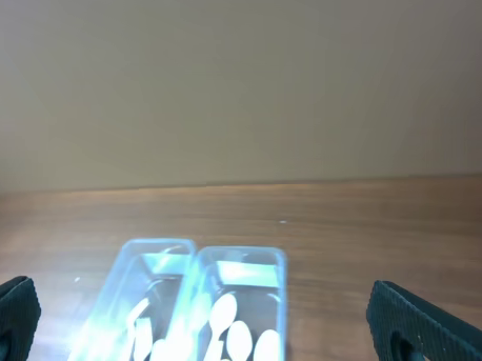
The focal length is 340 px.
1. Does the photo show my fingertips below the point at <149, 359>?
No.
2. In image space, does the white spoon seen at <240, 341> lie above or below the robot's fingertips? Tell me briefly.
The white spoon seen at <240, 341> appears below the robot's fingertips in the image.
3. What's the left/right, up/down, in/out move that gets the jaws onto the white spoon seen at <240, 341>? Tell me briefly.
About 2 in to the right, 14 in down and 11 in forward.
